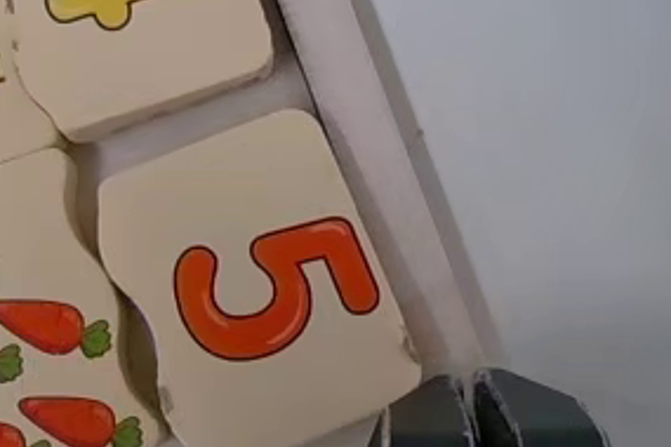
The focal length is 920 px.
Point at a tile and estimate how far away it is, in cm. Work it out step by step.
Position in the image: (234, 241)
Edges: (195, 146), (313, 439)
Size in the image = √((313 - 195)² + (439 - 146)²) = 316 px
Real size ≈ 3.6 cm
Depth = focal length · real size / size in the image = 920 · 3.6 / 316 = 10.5 cm
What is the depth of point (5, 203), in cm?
10.2
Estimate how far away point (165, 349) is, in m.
0.102
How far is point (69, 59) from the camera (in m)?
0.102
